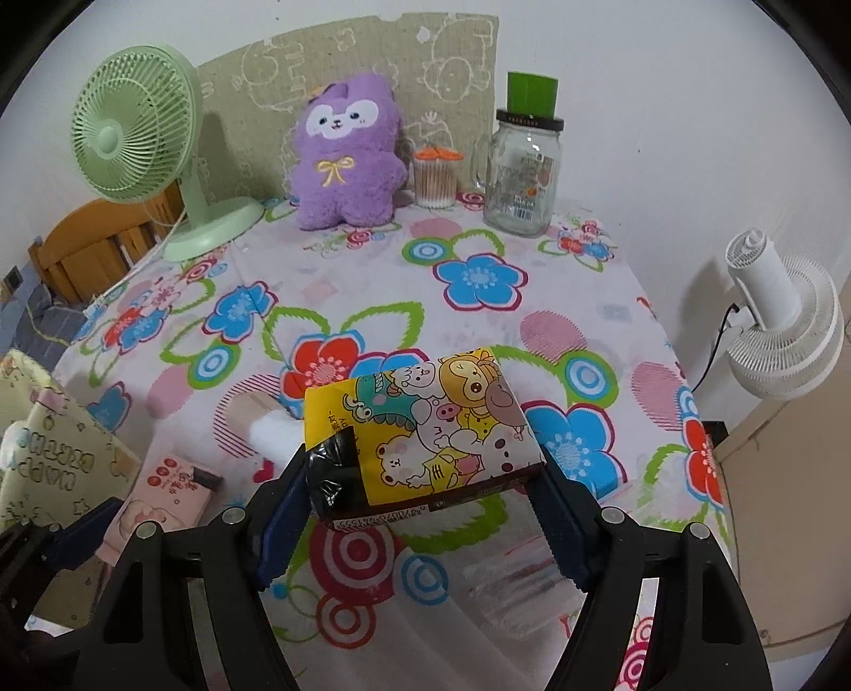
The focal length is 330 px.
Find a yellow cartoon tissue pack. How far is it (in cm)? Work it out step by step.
Position in the image: (424, 437)
Edge pixels: (400, 368), (435, 510)
Span in the image = √((435 − 400)² + (510 − 368)²) = 146 px
True span ≈ 4.8 cm
Distance = focal length × true span / span in the image = 330 × 4.8 / 146 = 10.8 cm
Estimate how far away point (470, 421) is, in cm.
10.2
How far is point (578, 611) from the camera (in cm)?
11.4
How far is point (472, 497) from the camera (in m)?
0.095
